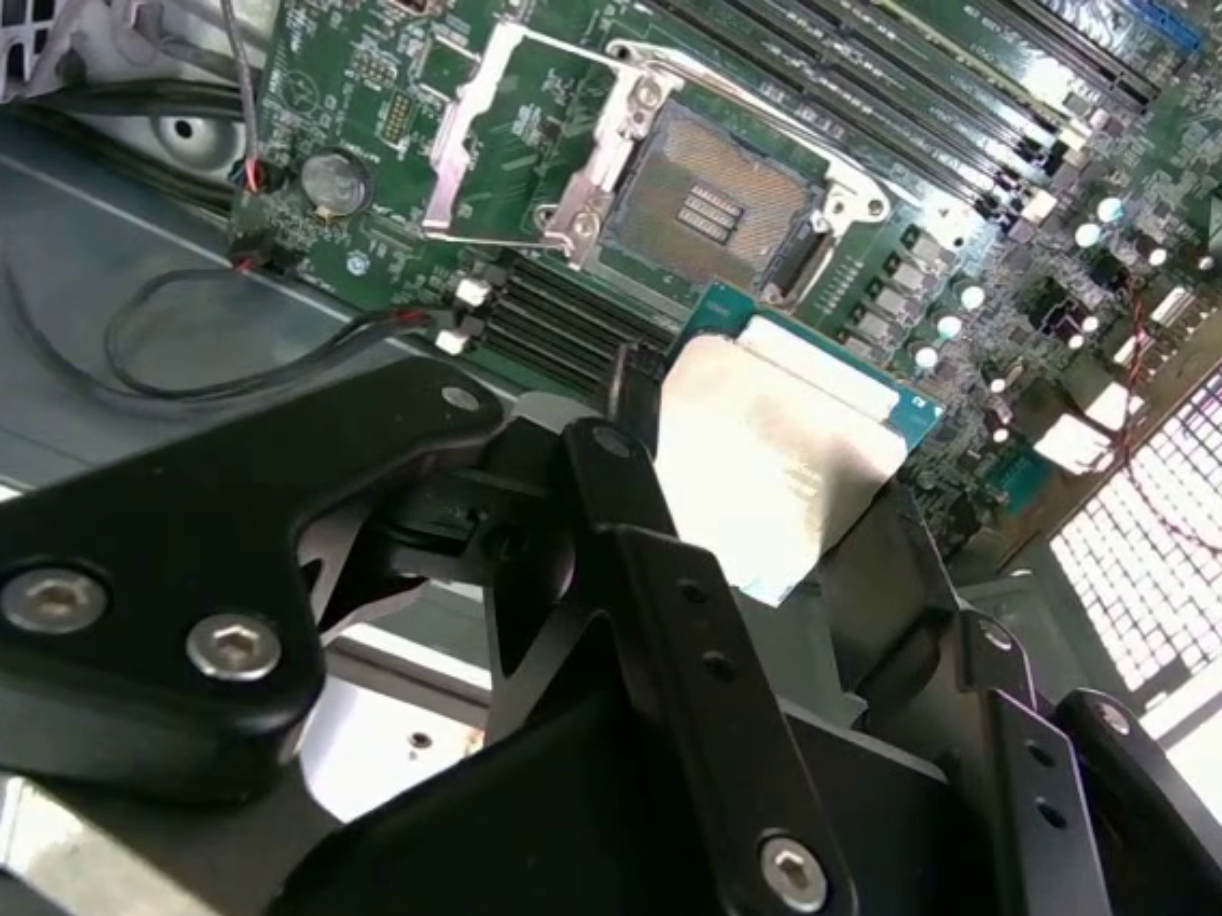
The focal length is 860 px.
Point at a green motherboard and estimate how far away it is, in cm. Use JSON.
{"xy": [953, 188], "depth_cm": 27.7}
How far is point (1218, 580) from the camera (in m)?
0.243
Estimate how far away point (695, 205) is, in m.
0.282
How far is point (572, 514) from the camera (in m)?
0.102
